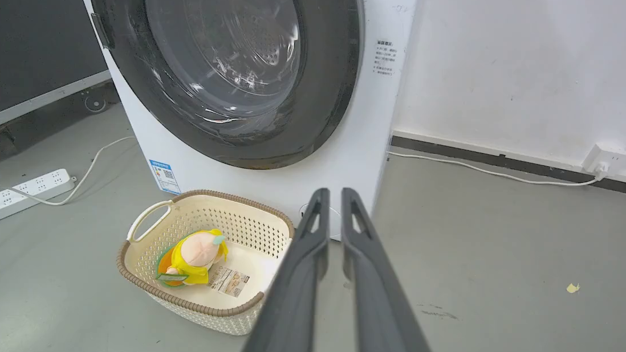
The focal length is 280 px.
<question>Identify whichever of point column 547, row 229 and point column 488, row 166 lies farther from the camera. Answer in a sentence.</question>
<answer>When point column 547, row 229 and point column 488, row 166 are compared by camera distance, the farther is point column 488, row 166.</answer>
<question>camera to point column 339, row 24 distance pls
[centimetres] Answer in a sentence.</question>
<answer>Point column 339, row 24 lies at roughly 36.3 centimeters from the camera.</answer>
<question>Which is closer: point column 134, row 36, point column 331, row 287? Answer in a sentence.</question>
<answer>In the depth comparison of point column 134, row 36 and point column 331, row 287, the closer one is point column 134, row 36.</answer>
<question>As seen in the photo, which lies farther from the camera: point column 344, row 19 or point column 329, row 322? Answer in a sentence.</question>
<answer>Of point column 344, row 19 and point column 329, row 322, the more distant from the viewpoint is point column 329, row 322.</answer>
